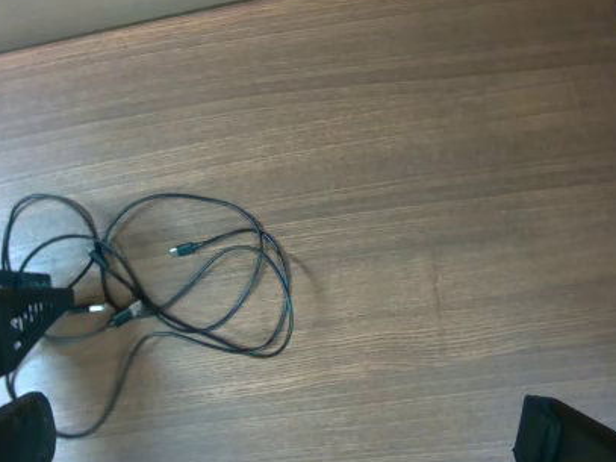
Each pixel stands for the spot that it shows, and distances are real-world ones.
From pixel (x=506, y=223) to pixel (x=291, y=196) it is 20.0cm.
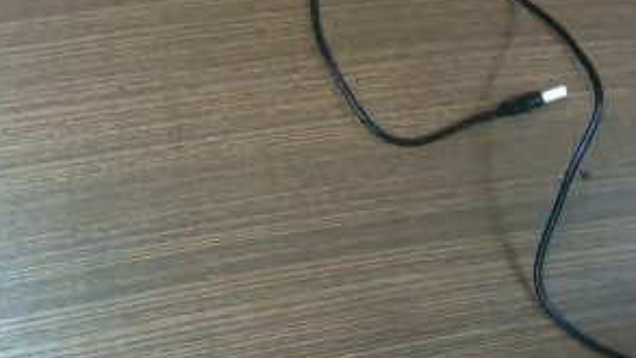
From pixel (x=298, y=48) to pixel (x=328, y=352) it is 14.6cm.
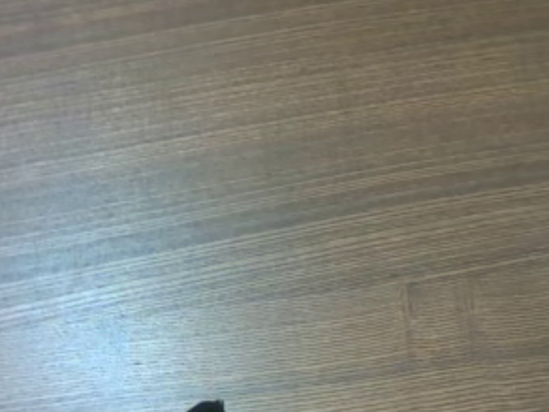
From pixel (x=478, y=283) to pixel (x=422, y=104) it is 11.5cm.
